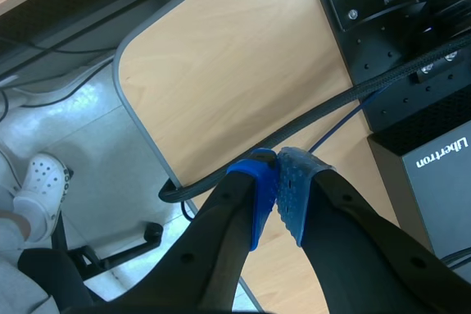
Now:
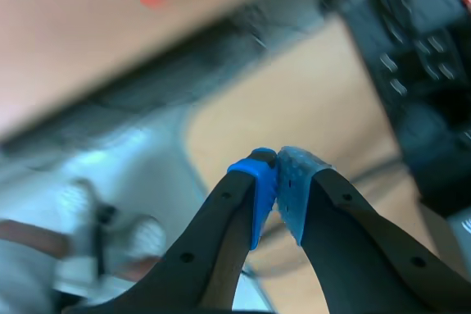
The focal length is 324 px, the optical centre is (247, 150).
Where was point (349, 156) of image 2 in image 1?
[297, 90]
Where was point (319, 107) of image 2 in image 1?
[264, 35]
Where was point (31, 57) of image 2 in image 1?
out of view
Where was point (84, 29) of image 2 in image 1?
out of view
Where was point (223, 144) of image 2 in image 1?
[157, 80]
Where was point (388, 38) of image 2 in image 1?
out of view
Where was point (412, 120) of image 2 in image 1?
[364, 49]
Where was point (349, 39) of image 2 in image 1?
out of view
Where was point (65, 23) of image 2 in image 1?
out of view
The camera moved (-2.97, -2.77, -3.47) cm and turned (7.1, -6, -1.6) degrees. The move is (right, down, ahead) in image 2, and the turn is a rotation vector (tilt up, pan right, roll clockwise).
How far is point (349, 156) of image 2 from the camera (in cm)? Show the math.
Same point in image 1: (297, 90)
Lens distortion: small
Corrected for the turn = (297, 90) rotated by (-7.1, 6, 1.6) degrees = (333, 132)
Shift in y = 132 − 156 = -24 px
Pixels from centre = 132 − 150 = -18 px
Depth = (focal length × move down − pixels from centre × move ahead) ÷ shift = (324 × (-2.77) − (-18) × (-3.47)) ÷ (-24) = (-897.48 − 62.46) ÷ (-24) = -959.94 ÷ (-24) = 40.0 cm
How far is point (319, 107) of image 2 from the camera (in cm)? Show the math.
Same point in image 1: (264, 35)
Lens distortion: small
Corrected for the turn = (264, 35) rotated by (-7.1, 6, 1.6) degrees = (300, 78)
Shift in y = 78 − 107 = -29 px
Pixels from centre = 78 − 150 = -72 px
Depth = (focal length × move down − pixels from centre × move ahead) ÷ shift = (324 × (-2.77) − (-72) × (-3.47)) ÷ (-29) = (-897.48 − 249.84) ÷ (-29) = -1147.32 ÷ (-29) = 39.6 cm
